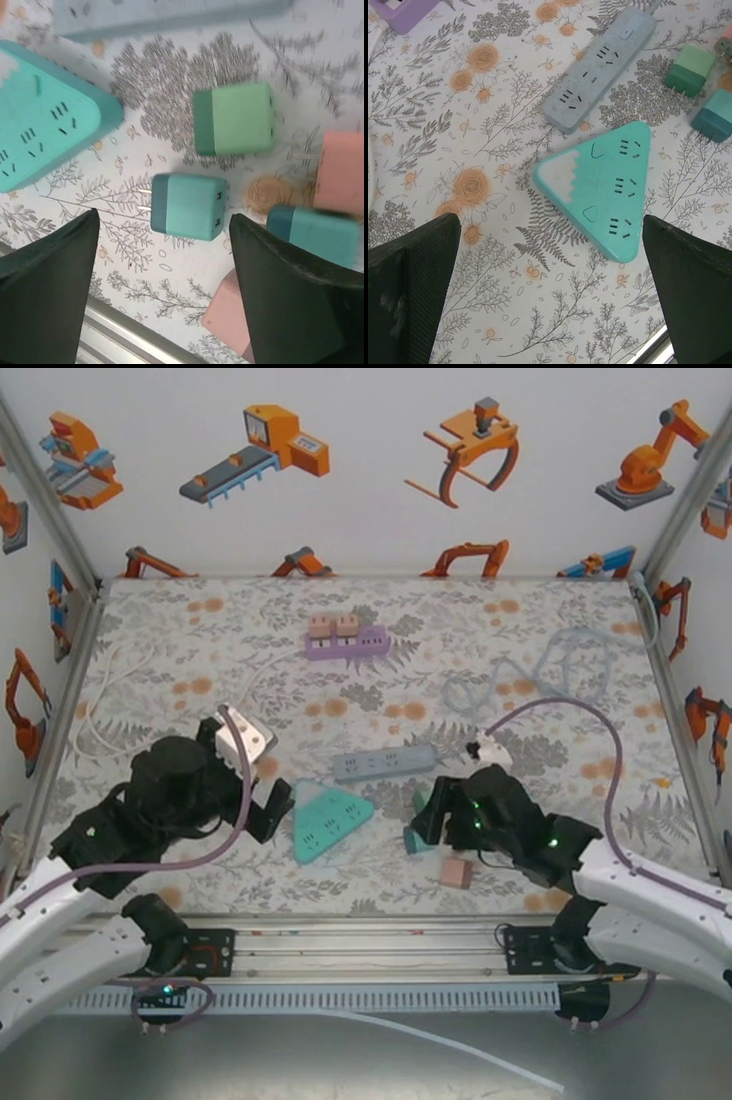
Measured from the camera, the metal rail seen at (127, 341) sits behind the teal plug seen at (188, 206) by 0.068 m.
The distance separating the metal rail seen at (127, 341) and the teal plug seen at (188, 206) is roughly 0.152 m.
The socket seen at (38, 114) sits 0.233 m from the camera.
